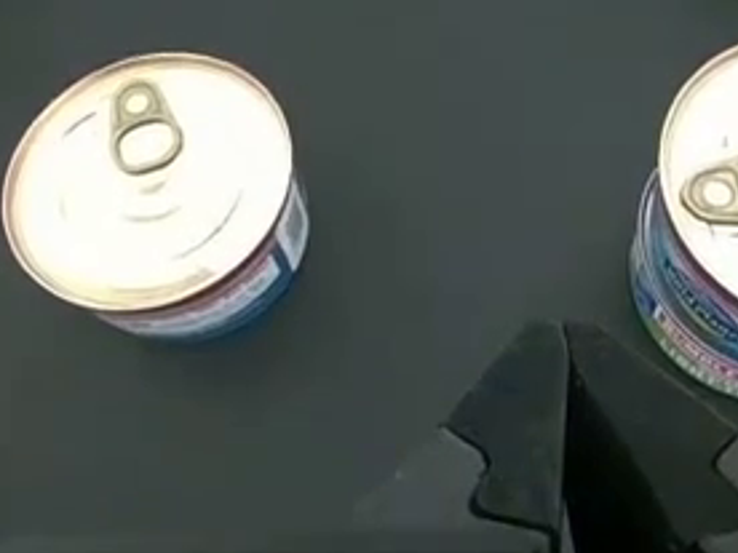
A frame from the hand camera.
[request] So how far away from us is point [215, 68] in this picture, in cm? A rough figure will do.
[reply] The camera is 28 cm from point [215, 68].
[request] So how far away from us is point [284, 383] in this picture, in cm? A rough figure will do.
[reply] The camera is 28 cm from point [284, 383].
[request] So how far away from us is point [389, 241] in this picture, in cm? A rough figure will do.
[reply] The camera is 29 cm from point [389, 241].
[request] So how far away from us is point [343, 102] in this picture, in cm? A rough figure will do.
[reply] The camera is 31 cm from point [343, 102].
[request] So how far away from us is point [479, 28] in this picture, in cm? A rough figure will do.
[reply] The camera is 32 cm from point [479, 28].
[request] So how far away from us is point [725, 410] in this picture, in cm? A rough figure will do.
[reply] The camera is 25 cm from point [725, 410].
